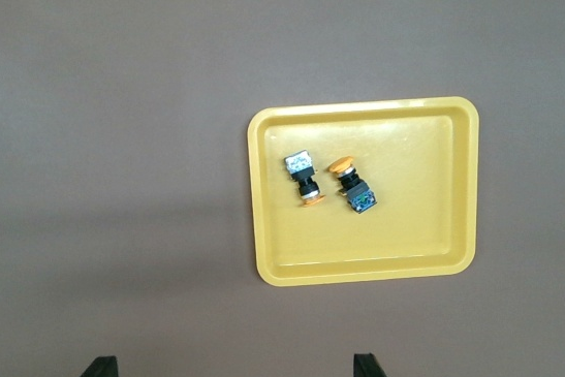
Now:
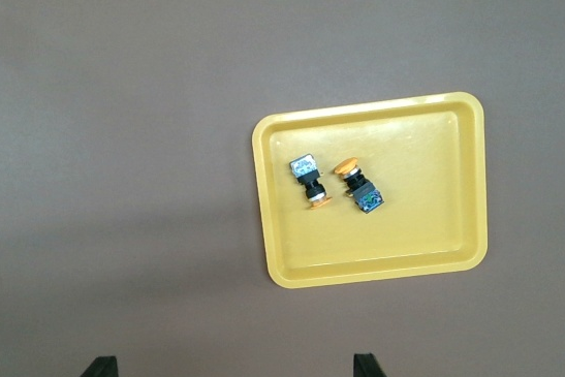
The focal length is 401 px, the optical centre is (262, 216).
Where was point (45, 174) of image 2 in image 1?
[26, 157]
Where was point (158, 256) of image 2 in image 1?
[143, 248]
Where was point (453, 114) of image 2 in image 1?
[449, 118]
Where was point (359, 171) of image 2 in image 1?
[354, 171]
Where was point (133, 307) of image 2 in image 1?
[114, 300]
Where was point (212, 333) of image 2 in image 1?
[195, 329]
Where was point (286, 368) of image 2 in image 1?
[270, 367]
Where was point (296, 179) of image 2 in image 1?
[290, 175]
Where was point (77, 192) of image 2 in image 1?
[60, 178]
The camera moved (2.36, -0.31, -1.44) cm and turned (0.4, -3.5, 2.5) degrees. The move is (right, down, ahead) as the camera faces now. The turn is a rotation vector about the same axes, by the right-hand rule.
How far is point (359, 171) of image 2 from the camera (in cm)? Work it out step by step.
Match in image 1: (354, 171)
Lens distortion: small
Corrected for the turn = (354, 171) rotated by (-0.4, 3.5, -2.5) degrees = (378, 169)
Disparity in x = 378 - 359 = 19 px
Pixels from centre = 378 - 262 = 116 px
Depth = (focal length * move right - pixels from centre * move ahead) / disparity = (401 * 2.36 - 116 * (-1.44)) / 19 = (946.36 - (-167.04)) / 19 = 1113.4 / 19 = 58.6 cm
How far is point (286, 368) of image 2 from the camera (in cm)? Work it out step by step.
Match in image 1: (270, 367)
Lens distortion: small
Corrected for the turn = (270, 367) rotated by (-0.4, 3.5, -2.5) degrees = (301, 370)
Disparity in x = 301 - 286 = 15 px
Pixels from centre = 301 - 262 = 39 px
Depth = (focal length * move right - pixels from centre * move ahead) / disparity = (401 * 2.36 - 39 * (-1.44)) / 15 = (946.36 - (-56.16)) / 15 = 1002.52 / 15 = 66.8 cm
